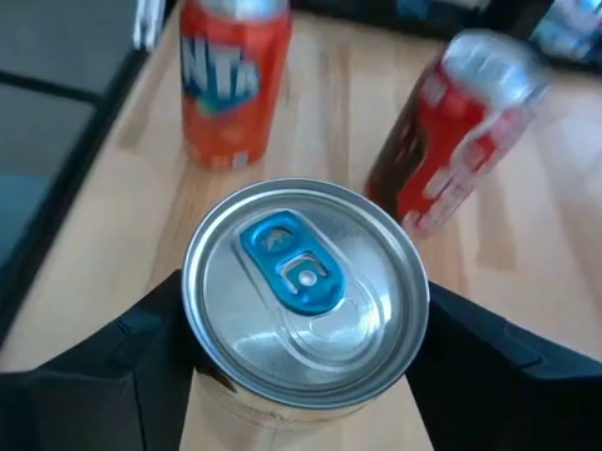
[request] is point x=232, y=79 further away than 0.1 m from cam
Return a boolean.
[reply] true
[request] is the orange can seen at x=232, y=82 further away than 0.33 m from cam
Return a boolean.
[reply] false
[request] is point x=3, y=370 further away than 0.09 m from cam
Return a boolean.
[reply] true
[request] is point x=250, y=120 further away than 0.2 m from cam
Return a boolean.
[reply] true
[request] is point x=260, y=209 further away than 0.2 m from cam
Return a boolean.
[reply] false
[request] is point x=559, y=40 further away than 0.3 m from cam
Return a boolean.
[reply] true
